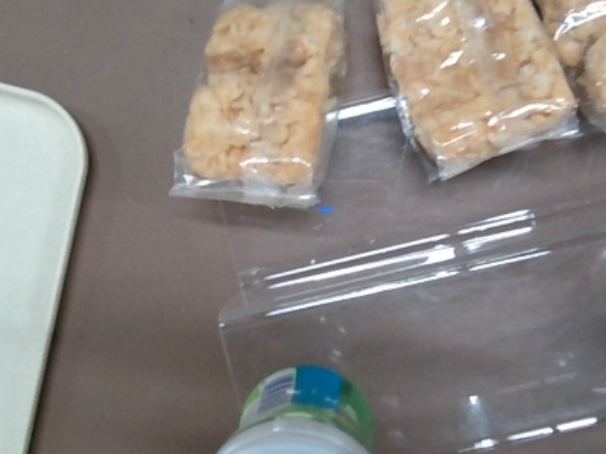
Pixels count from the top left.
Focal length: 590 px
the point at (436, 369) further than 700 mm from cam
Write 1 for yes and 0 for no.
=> 0
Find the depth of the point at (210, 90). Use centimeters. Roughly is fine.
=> 27 cm
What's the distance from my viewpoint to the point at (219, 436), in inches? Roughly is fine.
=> 12 in
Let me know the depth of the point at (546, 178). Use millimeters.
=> 302 mm
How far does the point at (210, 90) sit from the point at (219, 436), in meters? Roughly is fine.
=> 0.18 m
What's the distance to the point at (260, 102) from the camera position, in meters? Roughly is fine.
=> 0.27 m
